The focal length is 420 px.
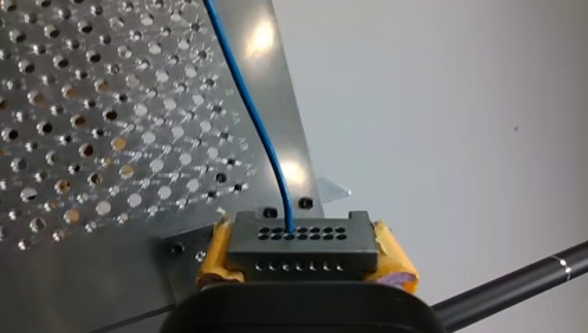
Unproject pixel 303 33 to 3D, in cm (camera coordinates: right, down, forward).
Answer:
(0.6, -12.0, 34.9)

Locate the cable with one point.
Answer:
(253, 118)

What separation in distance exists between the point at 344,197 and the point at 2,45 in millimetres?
268

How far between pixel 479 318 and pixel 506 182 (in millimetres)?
138

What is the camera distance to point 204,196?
30.1cm

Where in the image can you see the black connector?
[301, 233]

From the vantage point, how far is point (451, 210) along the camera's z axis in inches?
15.92

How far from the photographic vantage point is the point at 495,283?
43.1 cm

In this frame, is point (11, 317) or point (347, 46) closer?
point (11, 317)

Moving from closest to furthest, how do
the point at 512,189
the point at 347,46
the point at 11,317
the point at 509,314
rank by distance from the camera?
the point at 11,317
the point at 347,46
the point at 512,189
the point at 509,314

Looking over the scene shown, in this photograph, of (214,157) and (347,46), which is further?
(347,46)

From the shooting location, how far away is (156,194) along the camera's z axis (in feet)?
0.95

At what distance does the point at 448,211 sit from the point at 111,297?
0.987ft

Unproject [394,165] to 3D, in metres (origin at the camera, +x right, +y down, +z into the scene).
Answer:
(0.090, -0.011, 0.380)

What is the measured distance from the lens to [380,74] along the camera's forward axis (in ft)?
1.22

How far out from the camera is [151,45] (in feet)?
0.96

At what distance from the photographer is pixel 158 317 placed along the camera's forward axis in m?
0.29

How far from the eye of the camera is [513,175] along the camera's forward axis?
1.408 ft
